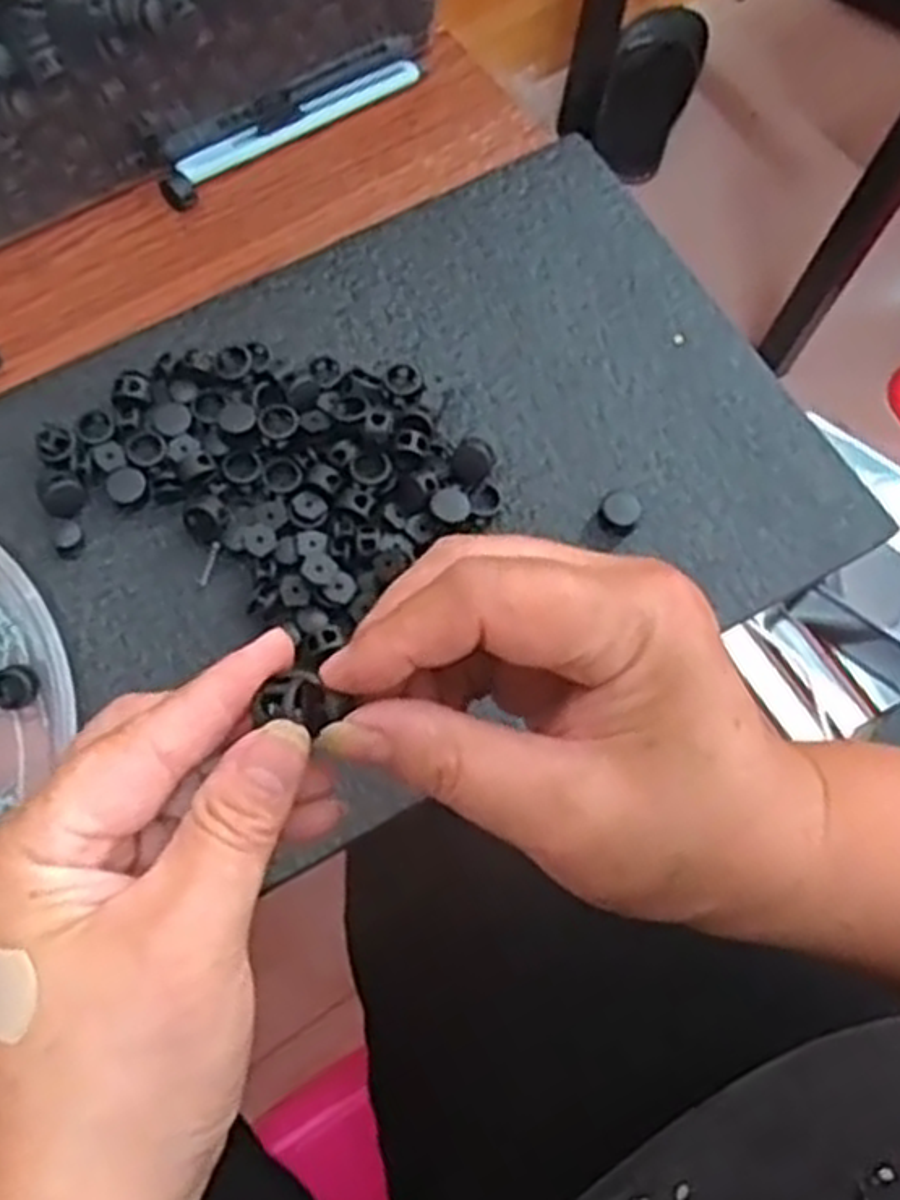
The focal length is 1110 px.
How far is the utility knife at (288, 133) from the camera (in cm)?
55.5
